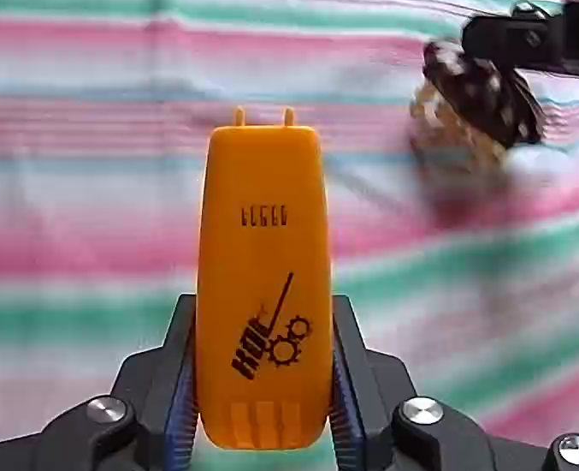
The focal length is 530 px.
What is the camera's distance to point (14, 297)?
5.11 inches

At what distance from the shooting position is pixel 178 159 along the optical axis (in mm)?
171

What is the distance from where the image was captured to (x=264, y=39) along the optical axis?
0.217 m

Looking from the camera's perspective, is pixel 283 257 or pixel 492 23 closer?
pixel 283 257

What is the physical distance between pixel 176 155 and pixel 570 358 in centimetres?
16.8

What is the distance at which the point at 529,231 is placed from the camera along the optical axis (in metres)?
0.211

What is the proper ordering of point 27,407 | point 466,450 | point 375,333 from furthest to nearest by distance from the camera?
point 375,333 → point 27,407 → point 466,450

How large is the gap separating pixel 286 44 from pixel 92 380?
0.526 feet

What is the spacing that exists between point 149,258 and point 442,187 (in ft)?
0.393

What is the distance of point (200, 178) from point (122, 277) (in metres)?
0.044

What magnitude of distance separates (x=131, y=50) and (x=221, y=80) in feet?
0.123

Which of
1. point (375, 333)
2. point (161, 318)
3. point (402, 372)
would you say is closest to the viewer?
point (402, 372)

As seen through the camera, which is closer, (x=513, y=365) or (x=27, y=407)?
(x=27, y=407)

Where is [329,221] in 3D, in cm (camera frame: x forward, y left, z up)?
(18.1, -1.4, 0.5)

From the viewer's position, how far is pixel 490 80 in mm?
188

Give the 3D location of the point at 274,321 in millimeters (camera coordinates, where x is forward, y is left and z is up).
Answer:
(97, 3, -16)

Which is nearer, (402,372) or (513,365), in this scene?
(402,372)

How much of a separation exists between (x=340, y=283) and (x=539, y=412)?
0.290 feet

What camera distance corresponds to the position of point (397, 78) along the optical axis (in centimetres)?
23.4

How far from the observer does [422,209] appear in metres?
0.198

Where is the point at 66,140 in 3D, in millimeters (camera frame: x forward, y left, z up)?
(160, 73, 30)

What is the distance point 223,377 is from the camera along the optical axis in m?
0.095

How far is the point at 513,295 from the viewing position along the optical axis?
0.190 meters
